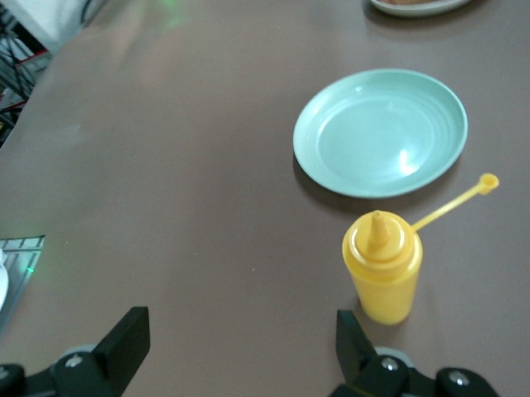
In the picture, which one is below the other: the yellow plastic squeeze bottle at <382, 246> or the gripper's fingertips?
the gripper's fingertips

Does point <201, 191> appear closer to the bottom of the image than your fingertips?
no

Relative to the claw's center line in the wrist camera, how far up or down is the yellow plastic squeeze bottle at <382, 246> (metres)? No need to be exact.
0.03 metres up

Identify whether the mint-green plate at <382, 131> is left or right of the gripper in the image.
right

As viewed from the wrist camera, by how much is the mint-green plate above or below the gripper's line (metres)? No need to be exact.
0.12 metres up

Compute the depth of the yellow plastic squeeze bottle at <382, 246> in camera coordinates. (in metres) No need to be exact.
0.18 metres

